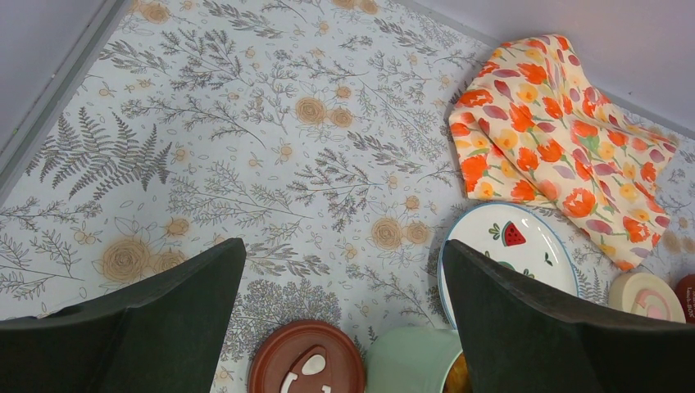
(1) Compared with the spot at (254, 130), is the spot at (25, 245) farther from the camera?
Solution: no
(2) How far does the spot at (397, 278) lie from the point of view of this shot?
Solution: About 0.415 meters.
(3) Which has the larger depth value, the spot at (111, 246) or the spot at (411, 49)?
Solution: The spot at (411, 49) is further.
